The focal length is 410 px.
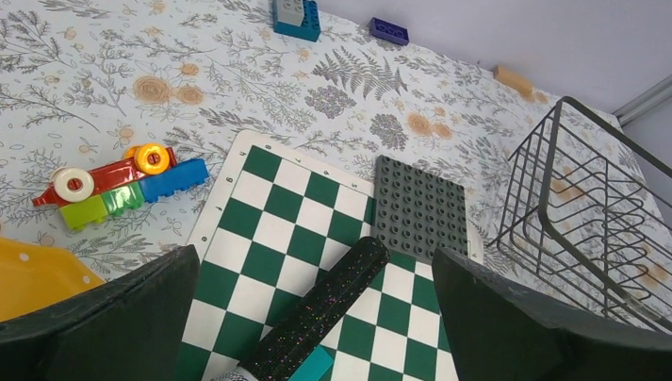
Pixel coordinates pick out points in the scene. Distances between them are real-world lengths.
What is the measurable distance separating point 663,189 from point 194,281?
2.987ft

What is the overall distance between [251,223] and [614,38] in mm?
697

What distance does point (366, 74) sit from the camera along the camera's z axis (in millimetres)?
602

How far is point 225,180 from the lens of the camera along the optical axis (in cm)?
42.1

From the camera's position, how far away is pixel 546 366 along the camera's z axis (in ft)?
0.246

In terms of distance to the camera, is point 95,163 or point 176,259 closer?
point 176,259

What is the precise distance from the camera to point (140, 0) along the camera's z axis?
1.635 feet

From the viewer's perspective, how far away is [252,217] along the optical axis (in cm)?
41.2

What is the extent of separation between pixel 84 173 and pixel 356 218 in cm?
27.5

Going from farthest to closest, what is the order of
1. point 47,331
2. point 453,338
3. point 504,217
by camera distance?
point 504,217
point 453,338
point 47,331

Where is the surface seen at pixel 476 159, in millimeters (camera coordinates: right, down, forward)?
(206, -45, 609)

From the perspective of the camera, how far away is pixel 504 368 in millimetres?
91

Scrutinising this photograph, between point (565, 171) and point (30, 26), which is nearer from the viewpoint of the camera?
point (30, 26)

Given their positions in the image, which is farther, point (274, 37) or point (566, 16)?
point (566, 16)

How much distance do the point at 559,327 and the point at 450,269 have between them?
54 millimetres

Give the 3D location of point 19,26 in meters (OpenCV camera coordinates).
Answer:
(-0.333, -0.172, 0.413)

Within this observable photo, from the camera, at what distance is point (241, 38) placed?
53.7cm

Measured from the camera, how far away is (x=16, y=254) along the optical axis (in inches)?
10.49

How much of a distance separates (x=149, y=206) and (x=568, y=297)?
517mm

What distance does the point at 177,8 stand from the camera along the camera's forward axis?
20.34 inches

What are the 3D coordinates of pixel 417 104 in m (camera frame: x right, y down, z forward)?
(0.122, -0.129, 0.618)

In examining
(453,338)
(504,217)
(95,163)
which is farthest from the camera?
(504,217)

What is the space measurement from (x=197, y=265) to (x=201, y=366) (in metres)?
0.224
